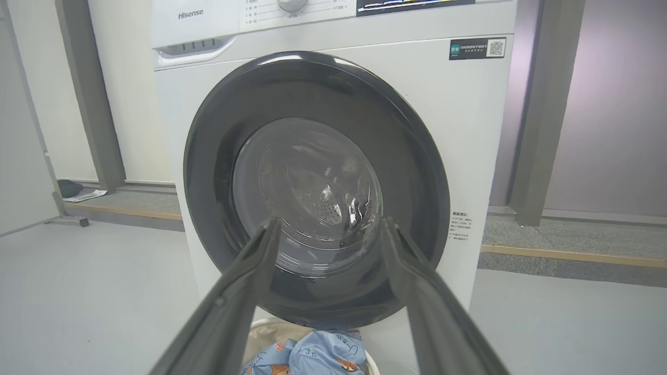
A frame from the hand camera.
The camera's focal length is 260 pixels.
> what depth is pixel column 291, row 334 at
21.2 inches
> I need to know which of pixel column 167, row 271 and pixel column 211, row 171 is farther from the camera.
pixel column 167, row 271
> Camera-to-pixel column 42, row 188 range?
53.6 inches
